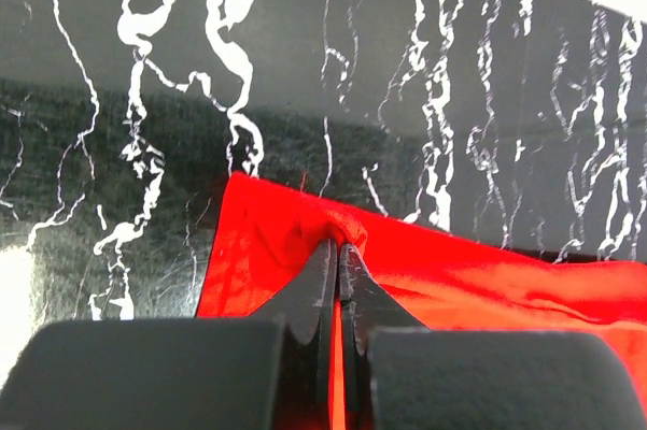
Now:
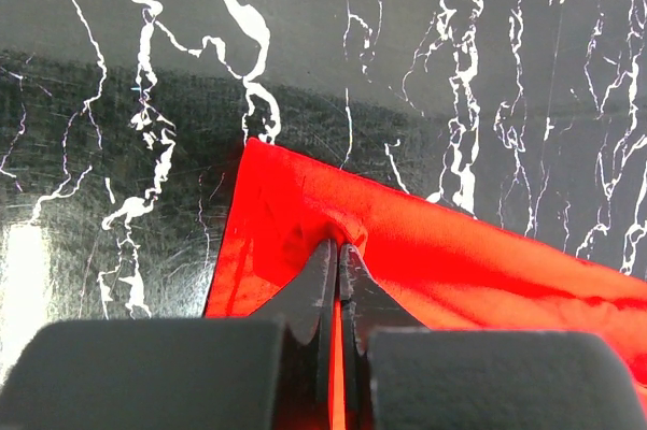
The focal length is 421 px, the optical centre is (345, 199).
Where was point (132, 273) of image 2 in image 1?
[122, 295]
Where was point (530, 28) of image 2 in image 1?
[498, 58]
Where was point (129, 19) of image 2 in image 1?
[121, 59]
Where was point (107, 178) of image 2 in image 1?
[99, 206]
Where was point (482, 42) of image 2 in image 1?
[454, 71]
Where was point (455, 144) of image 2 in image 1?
[431, 167]
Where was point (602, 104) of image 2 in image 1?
[569, 127]
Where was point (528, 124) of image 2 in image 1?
[499, 146]
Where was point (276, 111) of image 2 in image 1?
[258, 140]
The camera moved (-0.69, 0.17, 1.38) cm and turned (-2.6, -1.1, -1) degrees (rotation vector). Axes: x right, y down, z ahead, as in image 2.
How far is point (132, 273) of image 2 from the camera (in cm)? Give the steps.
Match in image 1: (122, 295)
Lens distortion: small
Corrected for the turn = (122, 295) rotated by (2.6, 1.1, 1) degrees = (133, 271)
Shift in y = 271 - 273 = -2 px, too small to triangulate
Depth ≈ 19.4 cm
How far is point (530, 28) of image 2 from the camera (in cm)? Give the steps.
Match in image 1: (498, 58)
Lens distortion: small
Corrected for the turn = (498, 58) rotated by (2.6, 1.1, 1) degrees = (512, 38)
Shift in x = 512 - 530 = -18 px
Pixels from centre = 512 - 345 = 167 px
Depth = (focal length · move right - pixels from centre · move ahead) / shift = (421 · (-0.69) - 167 · 1.38) / (-18) = (-290.49 - 230.46) / (-18) = -520.95 / (-18) = 28.9 cm
